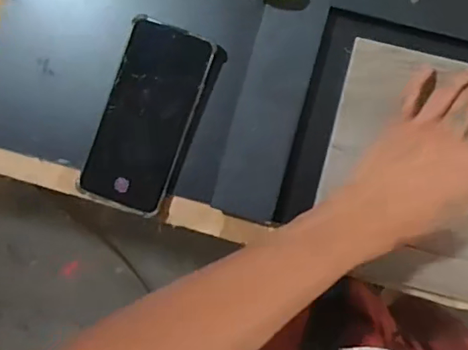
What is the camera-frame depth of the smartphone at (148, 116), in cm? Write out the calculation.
Edges: (178, 27), (115, 206)
Real size across the line of sight: about 16.6 cm
Apparent size = sqrt((178 - 115)^2 + (206 - 27)^2) = 190 px
Focal length: about 510 px
Depth = focal length * real size / apparent size = 510 * 16.6 / 190 = 44.6 cm
